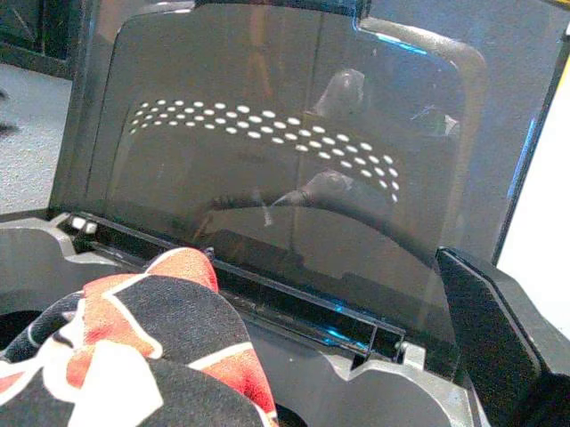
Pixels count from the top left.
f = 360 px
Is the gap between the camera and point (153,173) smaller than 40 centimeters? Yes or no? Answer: yes
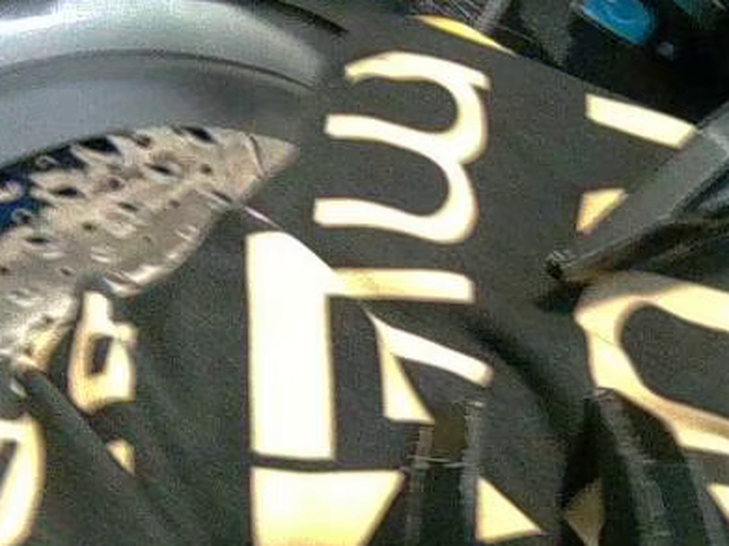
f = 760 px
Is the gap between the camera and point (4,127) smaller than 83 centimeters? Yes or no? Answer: yes
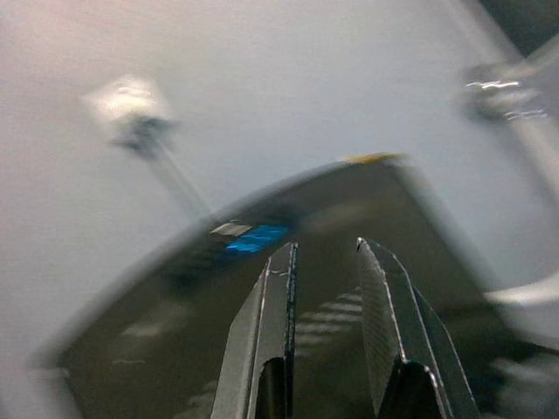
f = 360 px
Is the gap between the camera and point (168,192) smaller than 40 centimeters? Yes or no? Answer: no
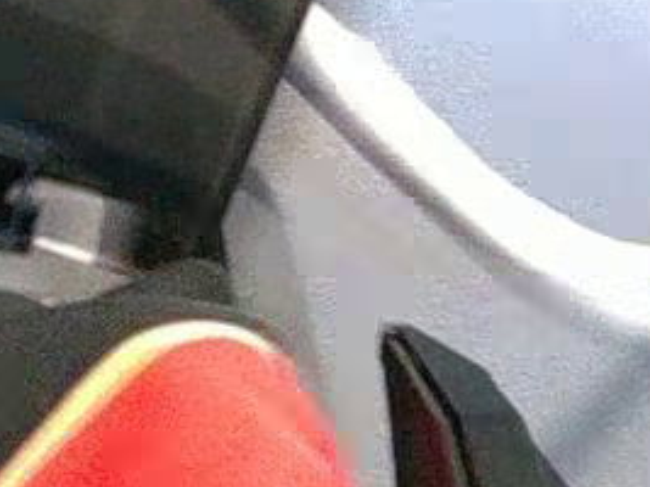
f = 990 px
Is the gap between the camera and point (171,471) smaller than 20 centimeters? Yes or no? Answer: yes
